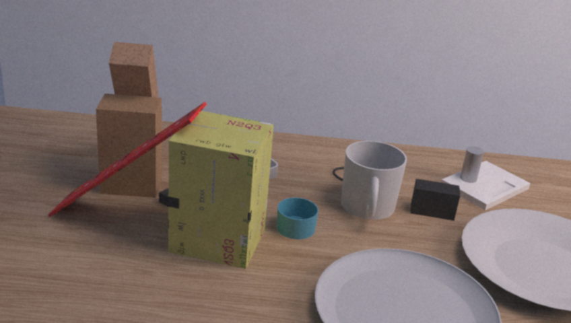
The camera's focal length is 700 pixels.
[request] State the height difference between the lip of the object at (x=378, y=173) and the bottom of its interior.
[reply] about 7.5 cm
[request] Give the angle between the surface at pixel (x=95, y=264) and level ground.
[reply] about 0 degrees
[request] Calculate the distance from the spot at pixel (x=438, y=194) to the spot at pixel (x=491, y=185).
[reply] about 13.8 cm
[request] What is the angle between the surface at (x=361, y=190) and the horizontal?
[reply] about 87 degrees
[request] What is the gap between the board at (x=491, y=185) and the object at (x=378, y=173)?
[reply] about 9.9 cm
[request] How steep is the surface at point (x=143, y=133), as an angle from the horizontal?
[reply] about 90 degrees
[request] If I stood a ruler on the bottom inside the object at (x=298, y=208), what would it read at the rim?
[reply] about 2.9 cm
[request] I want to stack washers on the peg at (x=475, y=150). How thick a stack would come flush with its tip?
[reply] about 4.9 cm
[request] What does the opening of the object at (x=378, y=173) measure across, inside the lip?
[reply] about 8.0 cm
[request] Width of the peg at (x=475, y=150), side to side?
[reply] about 2.6 cm
